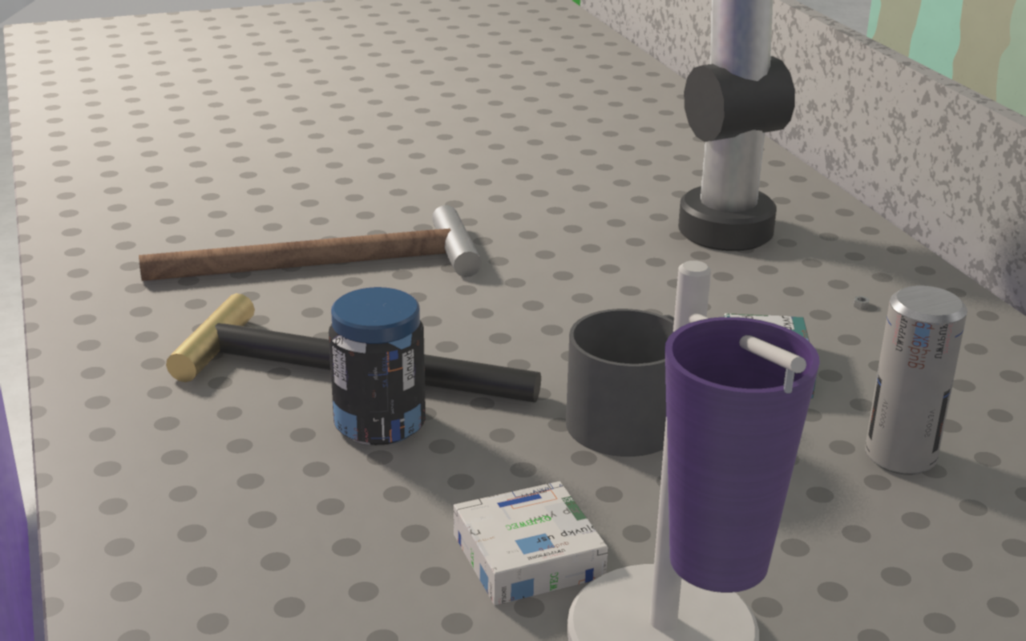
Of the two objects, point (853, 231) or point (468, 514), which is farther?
point (853, 231)

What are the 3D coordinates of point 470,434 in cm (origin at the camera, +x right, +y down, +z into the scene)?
(-3.3, 8.8, 102.7)

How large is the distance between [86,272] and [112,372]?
196 mm

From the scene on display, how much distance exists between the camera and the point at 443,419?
1.046 metres

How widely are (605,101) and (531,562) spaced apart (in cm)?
96.7

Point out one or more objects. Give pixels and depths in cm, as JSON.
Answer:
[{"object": "box", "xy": [529, 542], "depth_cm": 86.8}]

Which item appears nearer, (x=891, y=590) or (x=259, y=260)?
(x=891, y=590)

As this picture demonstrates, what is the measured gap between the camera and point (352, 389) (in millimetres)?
987

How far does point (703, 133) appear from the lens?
50.76 inches

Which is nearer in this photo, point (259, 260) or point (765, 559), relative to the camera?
point (765, 559)

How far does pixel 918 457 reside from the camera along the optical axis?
97.7cm

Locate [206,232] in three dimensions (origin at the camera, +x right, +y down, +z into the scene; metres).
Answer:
(-0.308, -0.088, 1.342)

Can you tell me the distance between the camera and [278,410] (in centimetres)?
105.3

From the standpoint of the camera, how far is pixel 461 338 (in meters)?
1.160

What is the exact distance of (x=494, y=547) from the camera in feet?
2.833

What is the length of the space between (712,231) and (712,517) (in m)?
0.744

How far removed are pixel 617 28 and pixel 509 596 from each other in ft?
4.744

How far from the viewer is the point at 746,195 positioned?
1315mm
